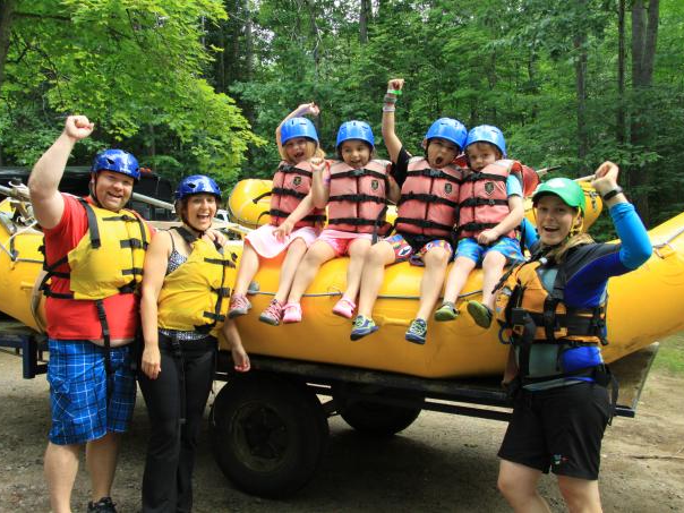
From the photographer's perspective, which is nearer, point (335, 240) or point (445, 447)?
point (335, 240)

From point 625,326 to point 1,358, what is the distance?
25.7ft

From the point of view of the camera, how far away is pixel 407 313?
367 cm

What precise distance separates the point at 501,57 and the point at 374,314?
47.0 ft

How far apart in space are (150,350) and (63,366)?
47cm

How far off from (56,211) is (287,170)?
76.6 inches

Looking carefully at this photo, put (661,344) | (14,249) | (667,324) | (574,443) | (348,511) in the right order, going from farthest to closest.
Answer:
(661,344) → (14,249) → (348,511) → (667,324) → (574,443)

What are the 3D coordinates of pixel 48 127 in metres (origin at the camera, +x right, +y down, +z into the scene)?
(-9.43, -4.14, 19.84)

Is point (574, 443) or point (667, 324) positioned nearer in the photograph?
point (574, 443)

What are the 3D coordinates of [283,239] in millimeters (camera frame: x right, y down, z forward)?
(-404, -118, 4294)

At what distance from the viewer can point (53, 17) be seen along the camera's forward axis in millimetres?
9927

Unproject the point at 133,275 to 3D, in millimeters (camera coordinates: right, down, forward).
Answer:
(-1166, 107, 3454)

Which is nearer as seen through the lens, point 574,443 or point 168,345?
point 574,443

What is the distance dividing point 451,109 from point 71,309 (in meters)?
15.0

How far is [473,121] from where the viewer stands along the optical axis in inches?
668

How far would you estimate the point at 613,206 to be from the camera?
260 centimetres

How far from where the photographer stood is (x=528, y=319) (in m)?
2.81

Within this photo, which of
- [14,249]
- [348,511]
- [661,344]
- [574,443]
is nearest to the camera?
[574,443]

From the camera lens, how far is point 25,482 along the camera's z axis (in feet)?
14.1

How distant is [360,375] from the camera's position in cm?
383

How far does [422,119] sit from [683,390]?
11.4m

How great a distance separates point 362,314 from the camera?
11.9ft

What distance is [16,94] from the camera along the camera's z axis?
14476 mm
